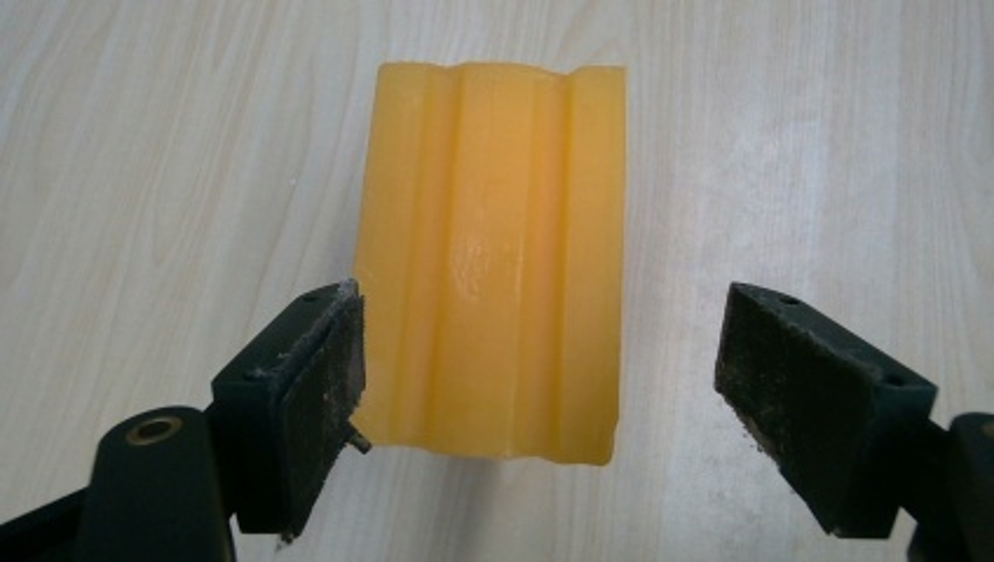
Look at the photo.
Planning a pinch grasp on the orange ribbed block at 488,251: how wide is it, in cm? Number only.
6.8
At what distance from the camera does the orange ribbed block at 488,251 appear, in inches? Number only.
5.2
